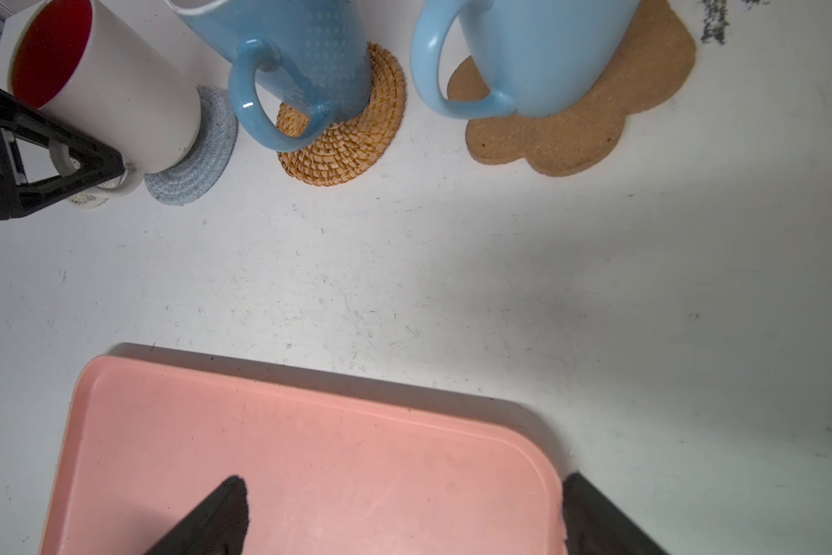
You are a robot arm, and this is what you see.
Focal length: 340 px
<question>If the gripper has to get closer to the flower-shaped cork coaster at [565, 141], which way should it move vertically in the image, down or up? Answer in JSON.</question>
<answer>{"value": "up"}</answer>
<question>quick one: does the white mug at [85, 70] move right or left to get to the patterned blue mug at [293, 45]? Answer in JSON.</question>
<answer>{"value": "right"}</answer>
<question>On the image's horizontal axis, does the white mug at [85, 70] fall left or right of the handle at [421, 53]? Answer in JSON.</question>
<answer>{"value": "left"}</answer>
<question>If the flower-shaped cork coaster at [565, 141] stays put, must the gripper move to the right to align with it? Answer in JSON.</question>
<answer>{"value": true}</answer>
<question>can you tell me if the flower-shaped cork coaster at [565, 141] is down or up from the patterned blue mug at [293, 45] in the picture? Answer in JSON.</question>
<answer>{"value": "down"}</answer>
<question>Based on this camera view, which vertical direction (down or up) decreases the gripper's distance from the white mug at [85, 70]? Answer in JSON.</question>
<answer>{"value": "up"}</answer>
